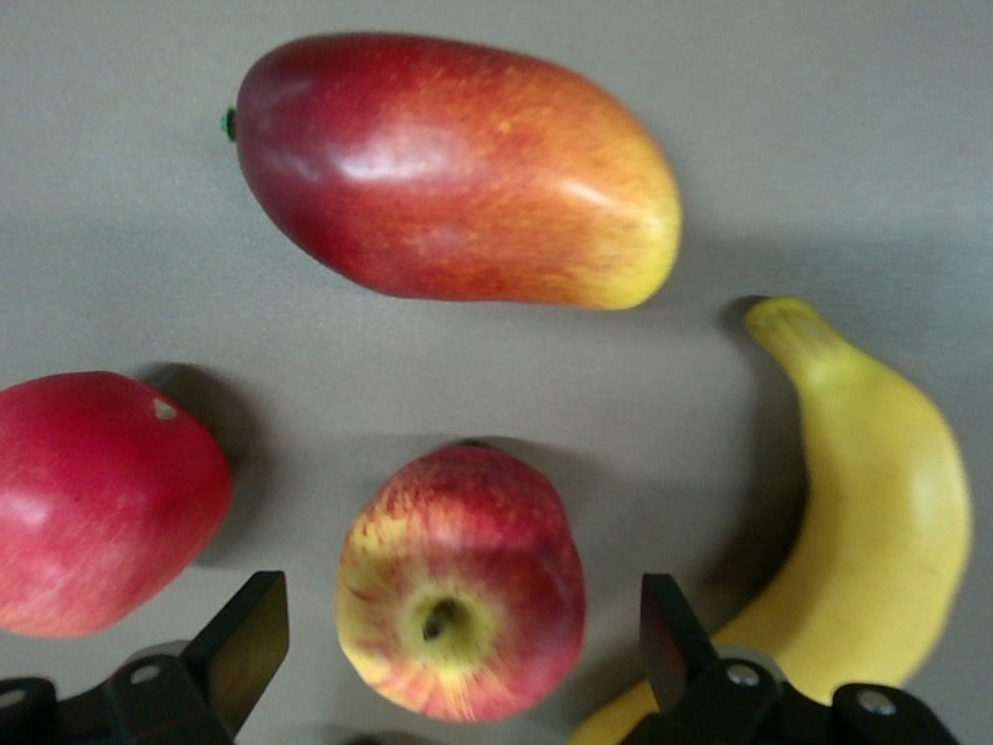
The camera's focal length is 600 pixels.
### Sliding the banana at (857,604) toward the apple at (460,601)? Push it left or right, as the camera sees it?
Left.

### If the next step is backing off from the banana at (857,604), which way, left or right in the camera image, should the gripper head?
Left.

